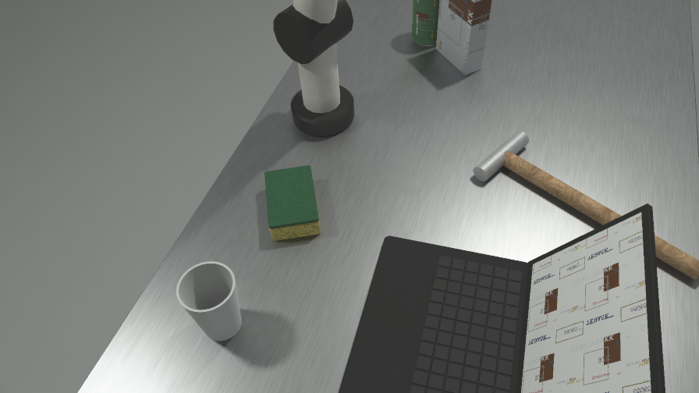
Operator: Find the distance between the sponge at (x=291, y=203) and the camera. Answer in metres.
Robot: roughly 0.842 m
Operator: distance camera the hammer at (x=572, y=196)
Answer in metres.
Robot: roughly 0.840 m
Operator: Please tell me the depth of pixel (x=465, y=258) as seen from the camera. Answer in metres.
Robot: roughly 0.793 m
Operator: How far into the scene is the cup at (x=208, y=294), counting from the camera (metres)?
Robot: roughly 0.745 m
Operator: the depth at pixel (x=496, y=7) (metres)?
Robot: roughly 1.212 m
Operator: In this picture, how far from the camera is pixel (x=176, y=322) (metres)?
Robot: roughly 0.764 m
